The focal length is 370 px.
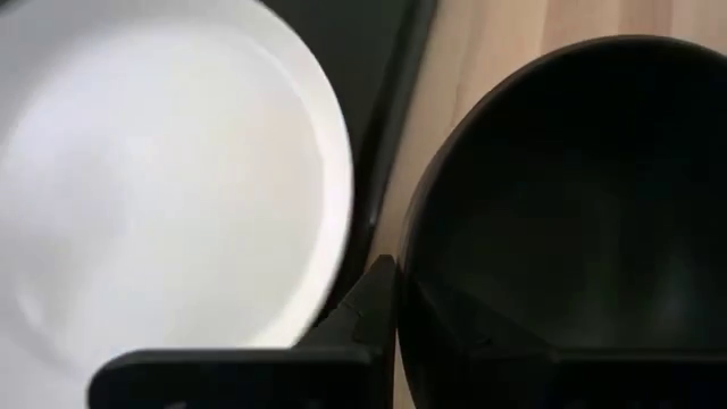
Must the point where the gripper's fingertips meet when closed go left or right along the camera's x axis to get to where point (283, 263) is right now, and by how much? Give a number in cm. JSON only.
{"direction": "left", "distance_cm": 5.9}

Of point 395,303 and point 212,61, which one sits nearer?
point 395,303

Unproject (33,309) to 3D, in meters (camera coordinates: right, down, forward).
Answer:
(-0.200, 0.061, 0.219)

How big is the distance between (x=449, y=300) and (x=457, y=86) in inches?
8.47

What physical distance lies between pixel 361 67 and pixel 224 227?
0.14 metres

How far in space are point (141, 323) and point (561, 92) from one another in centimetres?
24.8

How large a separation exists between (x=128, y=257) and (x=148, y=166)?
0.06 m

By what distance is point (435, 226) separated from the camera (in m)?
0.13

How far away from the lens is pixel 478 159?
0.13m

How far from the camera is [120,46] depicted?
0.25 meters

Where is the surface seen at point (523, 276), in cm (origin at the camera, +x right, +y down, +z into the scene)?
(6.2, 2.7, 14.5)

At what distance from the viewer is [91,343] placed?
0.22m

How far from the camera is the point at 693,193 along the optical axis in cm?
14.4

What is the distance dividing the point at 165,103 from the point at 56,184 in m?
0.09

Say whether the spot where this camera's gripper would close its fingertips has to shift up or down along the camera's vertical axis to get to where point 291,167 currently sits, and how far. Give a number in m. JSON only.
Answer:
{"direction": "up", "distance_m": 0.044}

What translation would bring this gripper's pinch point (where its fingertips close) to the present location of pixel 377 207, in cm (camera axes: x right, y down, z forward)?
(-0.3, -2.0, 12.9)

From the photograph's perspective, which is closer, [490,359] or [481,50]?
[490,359]

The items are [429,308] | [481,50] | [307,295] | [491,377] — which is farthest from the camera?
[481,50]

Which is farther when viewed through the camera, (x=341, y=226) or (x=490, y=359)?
(x=341, y=226)

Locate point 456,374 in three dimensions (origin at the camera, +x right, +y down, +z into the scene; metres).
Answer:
(0.015, 0.028, 0.061)

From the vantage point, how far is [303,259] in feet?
0.71

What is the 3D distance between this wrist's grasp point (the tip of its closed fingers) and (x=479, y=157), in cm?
5.5

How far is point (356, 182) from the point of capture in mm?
239

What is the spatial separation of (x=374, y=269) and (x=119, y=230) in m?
0.21

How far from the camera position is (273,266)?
21.8 centimetres

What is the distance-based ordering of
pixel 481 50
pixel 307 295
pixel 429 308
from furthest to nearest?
pixel 481 50 > pixel 307 295 > pixel 429 308

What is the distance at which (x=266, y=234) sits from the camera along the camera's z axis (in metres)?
0.22
